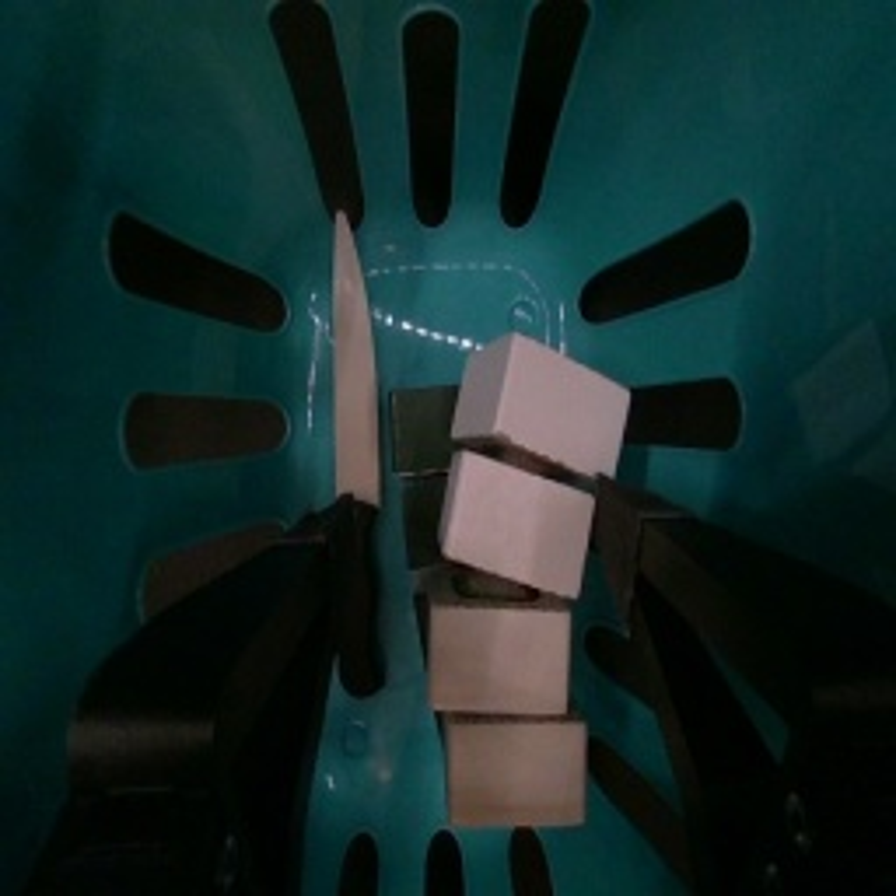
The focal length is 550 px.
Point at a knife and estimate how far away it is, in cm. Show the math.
Pixel: (355, 390)
Edges: (337, 455), (376, 454)
Apparent span = sqrt((376 - 337)^2 + (455 - 454)^2) = 39 px
Actual span: about 1.3 cm
Depth = focal length * actual span / apparent span = 550 * 1.3 / 39 = 18.3 cm
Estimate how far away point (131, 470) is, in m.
0.130
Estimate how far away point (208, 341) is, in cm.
15.4
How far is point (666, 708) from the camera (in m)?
0.111
